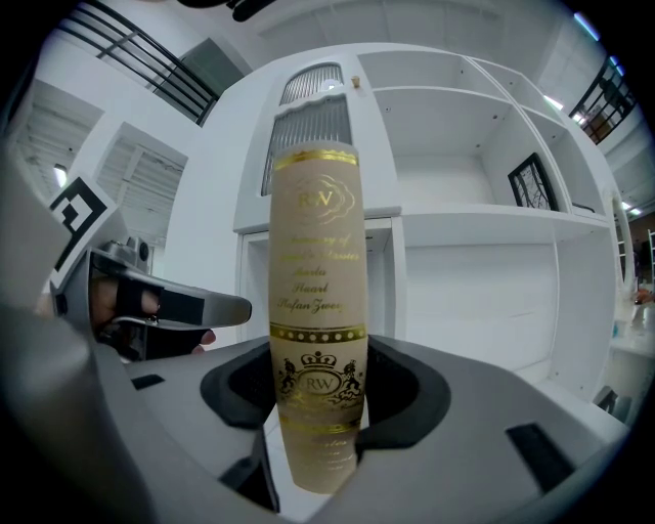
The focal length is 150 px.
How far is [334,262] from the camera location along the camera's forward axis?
0.076 m

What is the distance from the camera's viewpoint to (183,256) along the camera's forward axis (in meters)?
0.646

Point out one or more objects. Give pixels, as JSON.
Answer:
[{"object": "white shelf", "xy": [481, 220]}]

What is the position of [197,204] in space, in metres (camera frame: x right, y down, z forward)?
(-0.726, -0.312, 0.681)

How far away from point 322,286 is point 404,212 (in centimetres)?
18.3

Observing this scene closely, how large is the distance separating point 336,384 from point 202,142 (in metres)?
1.425

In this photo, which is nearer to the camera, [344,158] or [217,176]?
[344,158]

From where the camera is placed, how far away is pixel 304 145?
8.2cm

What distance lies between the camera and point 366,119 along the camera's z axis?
0.215 meters

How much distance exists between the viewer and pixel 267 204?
0.253 meters

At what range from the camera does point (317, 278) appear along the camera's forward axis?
7.4 centimetres

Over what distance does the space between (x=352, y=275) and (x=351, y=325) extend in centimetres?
2.6

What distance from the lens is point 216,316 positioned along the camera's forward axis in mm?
98

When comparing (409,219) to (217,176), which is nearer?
(409,219)

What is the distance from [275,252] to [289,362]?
0.060m

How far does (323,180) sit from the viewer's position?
7.9 cm

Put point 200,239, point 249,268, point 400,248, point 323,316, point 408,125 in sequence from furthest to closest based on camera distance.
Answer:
point 200,239 > point 408,125 > point 249,268 > point 400,248 > point 323,316

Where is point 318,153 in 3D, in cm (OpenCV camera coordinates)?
(-0.5, -6.4, 8.1)
